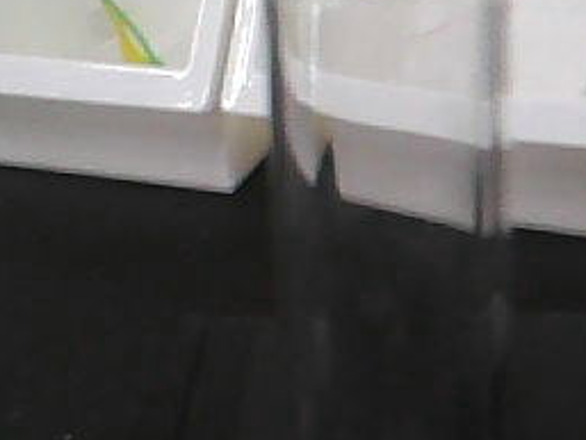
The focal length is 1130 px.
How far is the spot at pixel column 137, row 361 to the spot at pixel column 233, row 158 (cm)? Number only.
10.9
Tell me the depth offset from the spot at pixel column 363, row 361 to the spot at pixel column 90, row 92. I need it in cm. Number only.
36.6
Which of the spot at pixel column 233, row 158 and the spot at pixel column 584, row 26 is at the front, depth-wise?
spot at pixel column 233, row 158
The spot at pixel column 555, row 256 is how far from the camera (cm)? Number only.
40.8
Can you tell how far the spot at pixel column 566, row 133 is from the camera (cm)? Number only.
37.1
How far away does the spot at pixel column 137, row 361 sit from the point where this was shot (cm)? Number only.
39.9
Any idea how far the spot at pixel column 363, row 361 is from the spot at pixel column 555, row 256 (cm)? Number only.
32.8
